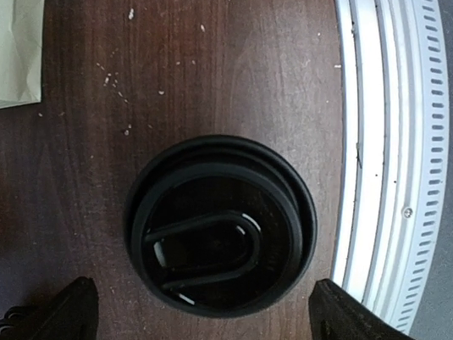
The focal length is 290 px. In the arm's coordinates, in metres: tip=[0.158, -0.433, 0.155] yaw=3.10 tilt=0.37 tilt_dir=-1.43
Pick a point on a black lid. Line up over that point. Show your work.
Black lid: at (221, 221)
Going straight down, the gripper lands at: (207, 276)
Gap right in the picture ≈ 0.006 m
Gap up in the picture ≈ 0.024 m
Picture right, in the arm's axes = (cos(yaw), sin(yaw)) = (cos(3.10), sin(3.10)) = (-0.999, 0.042)
Picture up, in the arm's axes = (-sin(yaw), cos(yaw)) = (-0.042, -0.999)
Move = gap right × picture right + gap up × picture up = 0.006 × (-0.999, 0.042) + 0.024 × (-0.042, -0.999) = (-0.007, -0.024) m
Goal = tip + move = (0.158, -0.433) + (-0.007, -0.024) = (0.151, -0.457) m
Length of the move = √((-0.007)² + (-0.024)²) = 0.025 m
Already lined up (within 0.02 m)? 0.025 ≥ 0.02, so no
